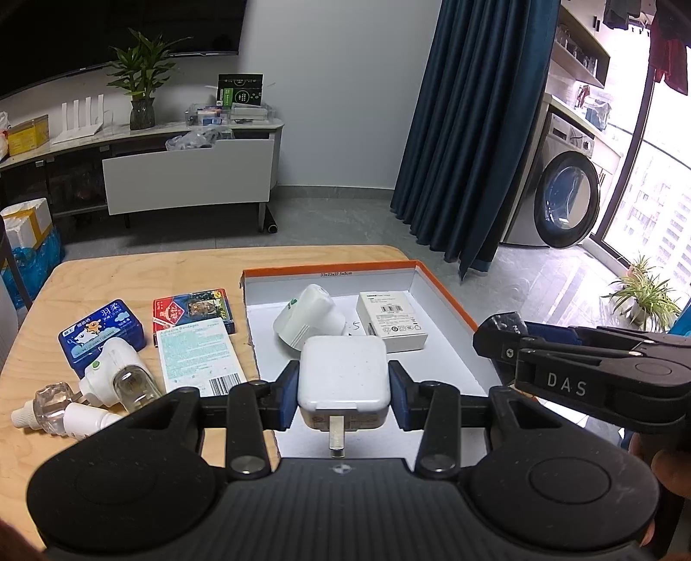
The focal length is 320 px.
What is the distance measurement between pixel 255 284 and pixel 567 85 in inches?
115.24

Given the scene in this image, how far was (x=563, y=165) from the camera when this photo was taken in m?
1.231

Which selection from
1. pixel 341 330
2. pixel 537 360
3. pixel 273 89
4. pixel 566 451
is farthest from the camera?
pixel 273 89

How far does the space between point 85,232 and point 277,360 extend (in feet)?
4.523

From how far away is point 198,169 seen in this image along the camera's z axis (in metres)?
0.945

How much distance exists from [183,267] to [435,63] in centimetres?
145.9

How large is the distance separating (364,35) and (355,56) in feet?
0.409

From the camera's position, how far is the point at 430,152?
4.466 feet

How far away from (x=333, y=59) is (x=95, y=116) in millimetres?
1121

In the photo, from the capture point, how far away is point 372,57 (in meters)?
1.251

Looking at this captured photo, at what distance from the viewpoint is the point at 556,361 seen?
0.109m

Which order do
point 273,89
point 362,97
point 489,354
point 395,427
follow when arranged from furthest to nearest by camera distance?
point 362,97
point 273,89
point 395,427
point 489,354

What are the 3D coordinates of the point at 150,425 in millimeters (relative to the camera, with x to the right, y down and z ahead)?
(-57, 38, 77)

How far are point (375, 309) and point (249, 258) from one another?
210mm

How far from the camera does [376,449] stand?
0.255 metres

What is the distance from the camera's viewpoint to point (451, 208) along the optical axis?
130.5 cm

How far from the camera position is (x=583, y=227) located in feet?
3.637

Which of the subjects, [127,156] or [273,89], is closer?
[127,156]

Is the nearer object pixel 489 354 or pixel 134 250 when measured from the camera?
pixel 489 354

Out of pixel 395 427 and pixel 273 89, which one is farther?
pixel 273 89

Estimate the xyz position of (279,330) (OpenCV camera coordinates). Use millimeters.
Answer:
(-62, 33, 305)

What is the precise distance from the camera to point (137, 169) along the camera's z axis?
846mm

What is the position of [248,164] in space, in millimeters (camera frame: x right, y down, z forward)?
(-327, -451, 1004)
